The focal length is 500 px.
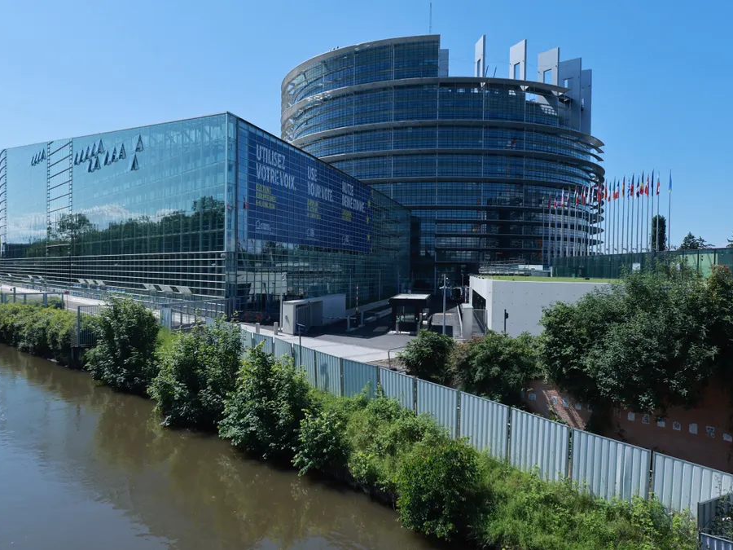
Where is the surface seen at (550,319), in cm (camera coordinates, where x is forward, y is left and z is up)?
(1506, -542, -130)

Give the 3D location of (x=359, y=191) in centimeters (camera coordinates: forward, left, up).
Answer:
(6209, 90, 1034)

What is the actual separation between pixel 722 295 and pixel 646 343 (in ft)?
7.69

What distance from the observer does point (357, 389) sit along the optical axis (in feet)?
54.9

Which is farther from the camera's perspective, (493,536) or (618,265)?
(618,265)

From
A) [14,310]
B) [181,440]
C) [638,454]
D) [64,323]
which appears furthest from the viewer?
[14,310]

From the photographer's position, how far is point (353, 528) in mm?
12175

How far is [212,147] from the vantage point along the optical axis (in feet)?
123

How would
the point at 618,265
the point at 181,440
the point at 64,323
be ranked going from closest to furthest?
the point at 181,440 < the point at 618,265 < the point at 64,323

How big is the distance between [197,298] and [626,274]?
32131 mm

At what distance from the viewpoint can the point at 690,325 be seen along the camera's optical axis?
1268 cm

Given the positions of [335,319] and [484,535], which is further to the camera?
[335,319]

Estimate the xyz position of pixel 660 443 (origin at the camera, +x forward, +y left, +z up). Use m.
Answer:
(14.00, -8.04, -4.61)

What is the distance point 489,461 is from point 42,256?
68.3 metres

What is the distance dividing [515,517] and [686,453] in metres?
6.14

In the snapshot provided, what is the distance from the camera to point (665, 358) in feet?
41.4

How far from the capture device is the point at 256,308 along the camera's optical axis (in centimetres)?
3959

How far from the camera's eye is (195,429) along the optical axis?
1848 centimetres

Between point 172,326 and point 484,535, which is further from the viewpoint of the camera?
point 172,326

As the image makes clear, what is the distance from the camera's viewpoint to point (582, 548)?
9.39m

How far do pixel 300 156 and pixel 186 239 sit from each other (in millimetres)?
13041

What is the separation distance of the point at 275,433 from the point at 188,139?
30487mm

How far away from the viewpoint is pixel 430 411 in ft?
47.2
